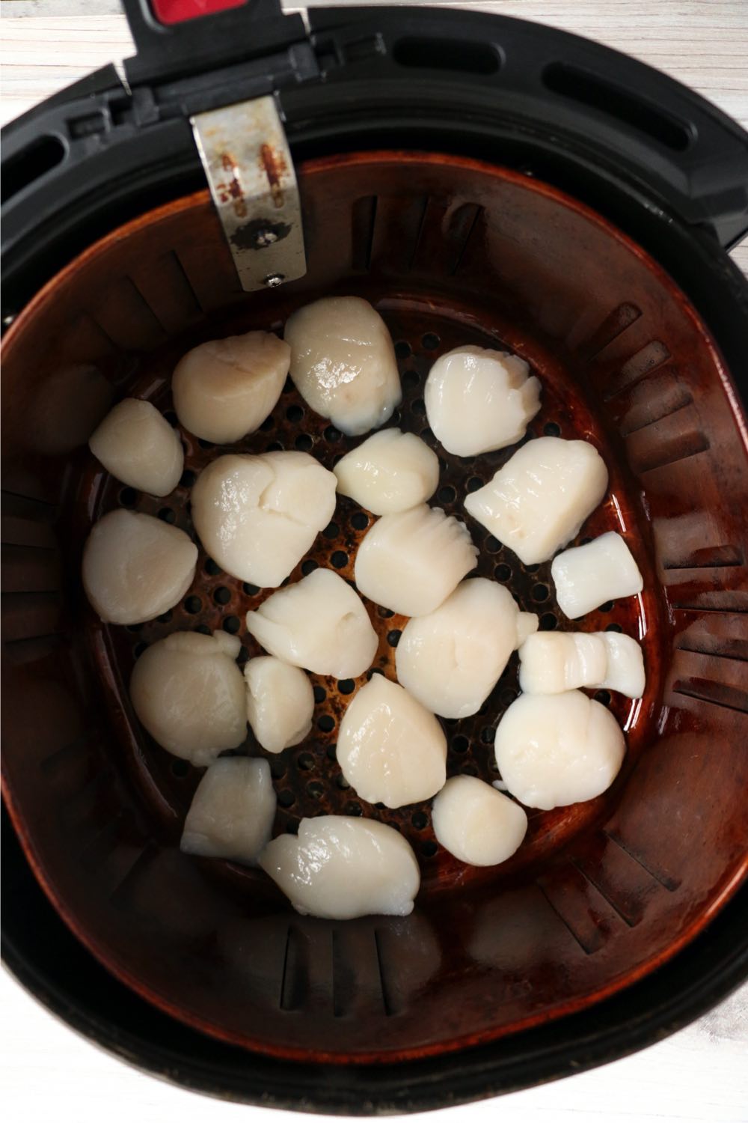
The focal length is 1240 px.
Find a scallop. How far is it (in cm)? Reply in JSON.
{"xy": [345, 868], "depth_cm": 35.3}
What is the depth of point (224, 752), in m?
0.368
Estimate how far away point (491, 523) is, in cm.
36.5
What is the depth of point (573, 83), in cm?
30.4
